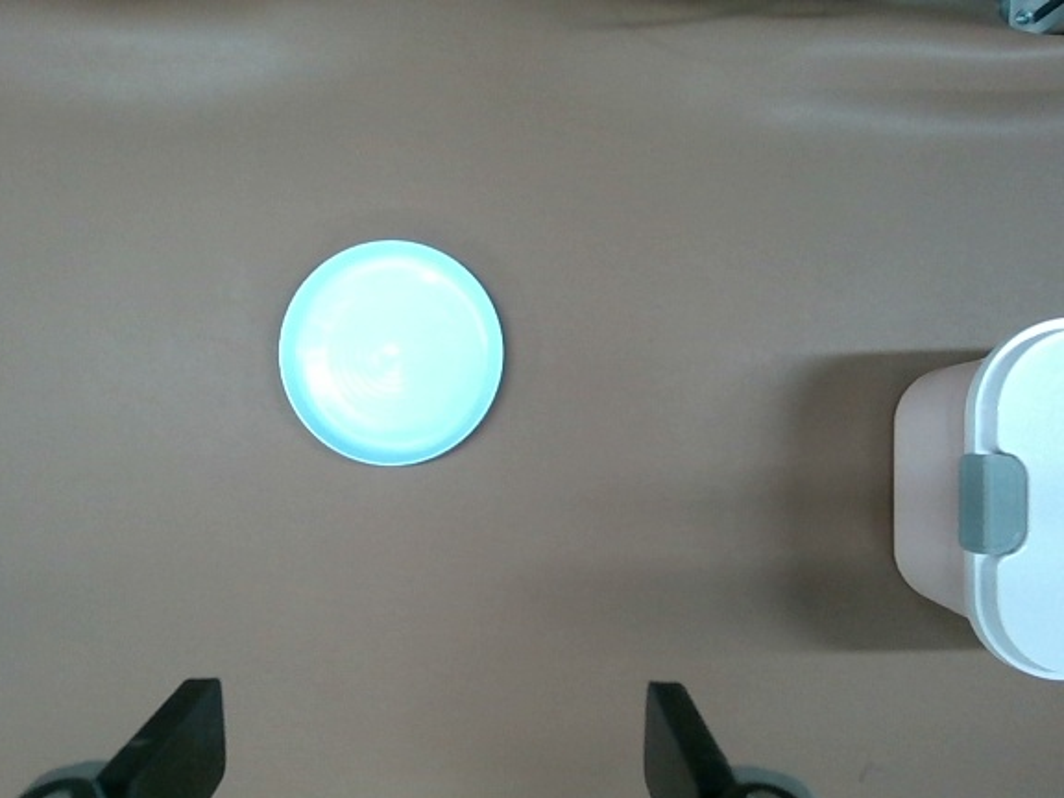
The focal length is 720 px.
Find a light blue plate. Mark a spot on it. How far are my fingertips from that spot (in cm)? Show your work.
Where the fingertips would meet: at (433, 721), depth ≈ 16.4 cm
Light blue plate: at (392, 351), depth ≈ 60.4 cm
Ahead = object depth - fingertip depth = 60.4 - 16.4 = 44.0 cm
Right of the fingertips ≈ -6.2 cm
Down from the fingertips ≈ -14.6 cm
Total distance = √(ahead² + right² + down²) = √(44.0² + (-6.2)² + (-14.6)²) = 46.8 cm
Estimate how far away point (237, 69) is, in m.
0.602
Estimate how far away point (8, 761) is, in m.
0.626
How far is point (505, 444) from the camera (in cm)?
61.2
